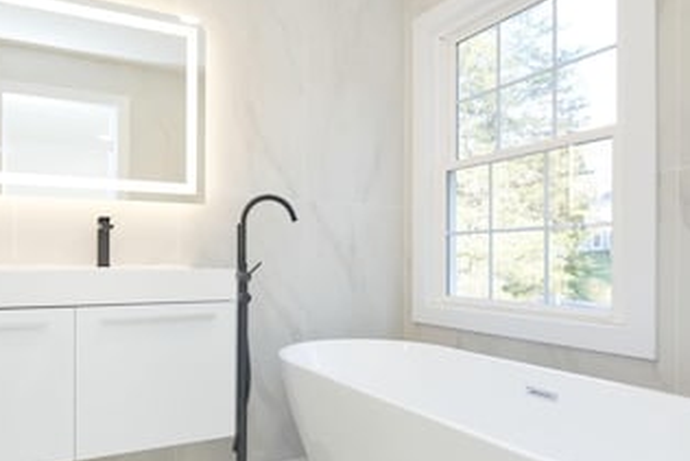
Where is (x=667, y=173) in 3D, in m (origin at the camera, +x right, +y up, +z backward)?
(0.92, 0.16, -1.76)

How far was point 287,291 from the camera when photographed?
231cm

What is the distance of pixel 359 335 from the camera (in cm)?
252

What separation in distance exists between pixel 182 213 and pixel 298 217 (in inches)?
21.0

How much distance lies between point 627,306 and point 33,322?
180 centimetres

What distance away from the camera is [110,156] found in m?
1.92

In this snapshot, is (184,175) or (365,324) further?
(365,324)

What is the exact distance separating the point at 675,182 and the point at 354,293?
50.5 inches

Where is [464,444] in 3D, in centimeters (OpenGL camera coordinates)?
(23, -44, -110)

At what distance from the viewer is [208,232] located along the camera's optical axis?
2120 mm

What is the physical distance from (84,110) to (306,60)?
3.32 ft

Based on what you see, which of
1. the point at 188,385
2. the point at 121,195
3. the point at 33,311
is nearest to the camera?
the point at 33,311

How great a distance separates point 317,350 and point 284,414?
49cm

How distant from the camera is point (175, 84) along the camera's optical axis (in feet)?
6.83

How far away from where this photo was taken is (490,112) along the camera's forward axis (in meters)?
2.47

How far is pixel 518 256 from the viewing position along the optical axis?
7.50 ft

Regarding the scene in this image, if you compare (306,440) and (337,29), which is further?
(337,29)

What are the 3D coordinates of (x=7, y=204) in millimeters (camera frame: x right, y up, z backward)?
(-1209, 94, -1715)

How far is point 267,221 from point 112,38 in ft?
3.10

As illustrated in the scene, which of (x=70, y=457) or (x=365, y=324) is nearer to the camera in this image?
(x=70, y=457)

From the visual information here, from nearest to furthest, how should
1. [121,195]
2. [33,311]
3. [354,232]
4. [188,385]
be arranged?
[33,311] → [188,385] → [121,195] → [354,232]

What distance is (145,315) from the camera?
1.55m

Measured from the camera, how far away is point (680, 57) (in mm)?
1749
